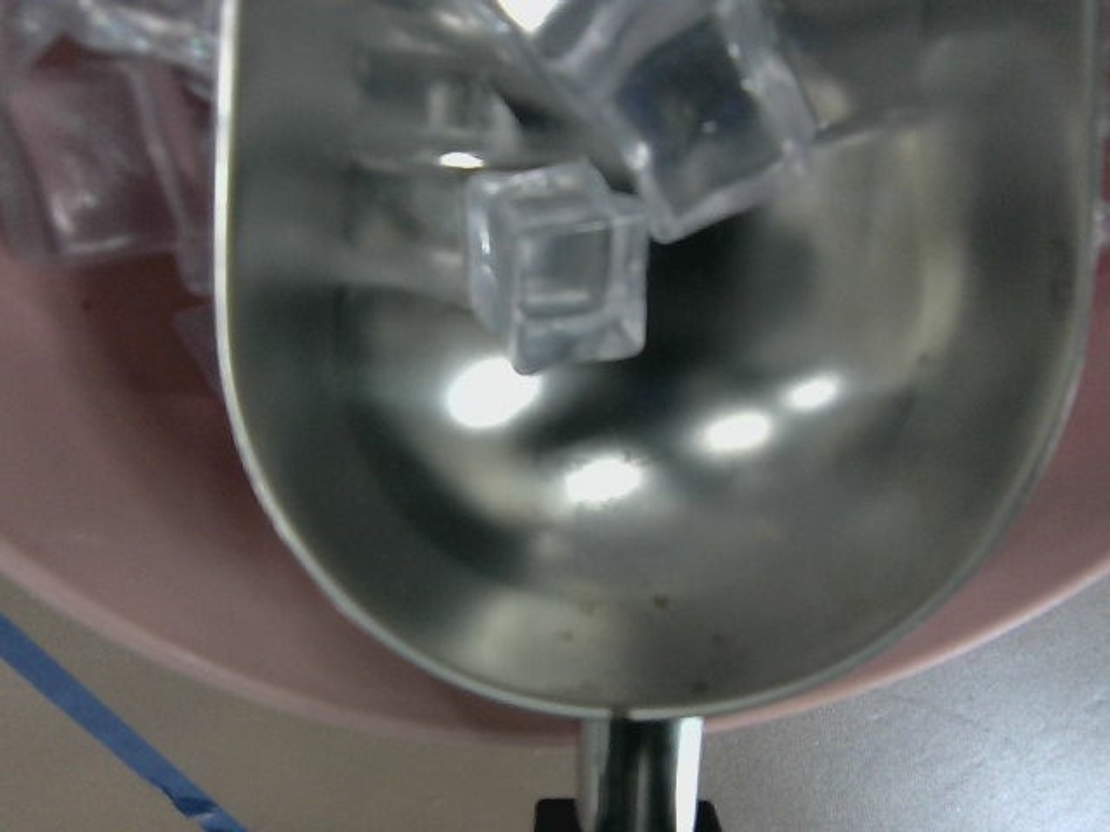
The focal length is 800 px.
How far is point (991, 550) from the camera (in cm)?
9.6
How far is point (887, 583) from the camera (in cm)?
10.1
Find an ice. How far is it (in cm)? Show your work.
Position in the image: (557, 241)
Edge pixels: (548, 167), (569, 361)
Span in pixels = sqrt((569 - 548)^2 + (361 - 167)^2) = 195 px
True span ≈ 2.7 cm
Depth = focal length * true span / span in pixels = 800 * 2.7 / 195 = 11.1 cm
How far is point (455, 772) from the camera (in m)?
0.257
